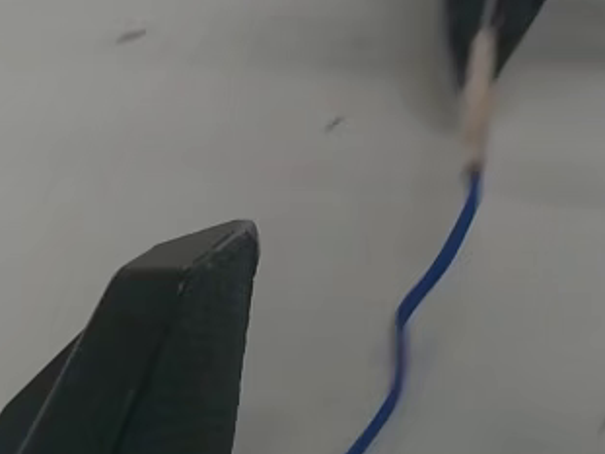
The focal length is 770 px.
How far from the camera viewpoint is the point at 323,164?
18.0 cm

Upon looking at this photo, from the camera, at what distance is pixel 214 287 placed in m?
0.082

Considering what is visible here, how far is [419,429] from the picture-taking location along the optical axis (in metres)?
0.142

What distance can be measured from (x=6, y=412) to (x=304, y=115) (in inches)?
5.21

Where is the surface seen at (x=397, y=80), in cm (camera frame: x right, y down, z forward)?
(2.5, -3.8, 19.7)

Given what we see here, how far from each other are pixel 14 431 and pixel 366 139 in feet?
0.432

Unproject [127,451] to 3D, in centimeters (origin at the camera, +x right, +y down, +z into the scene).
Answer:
(-1.3, 1.7, 6.1)

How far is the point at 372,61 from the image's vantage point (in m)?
0.201

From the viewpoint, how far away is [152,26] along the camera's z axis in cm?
21.2

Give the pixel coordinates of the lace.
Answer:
(399, 365)

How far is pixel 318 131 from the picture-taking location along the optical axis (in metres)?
0.187

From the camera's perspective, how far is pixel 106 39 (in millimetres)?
210

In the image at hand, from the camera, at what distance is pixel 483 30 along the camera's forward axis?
0.169m
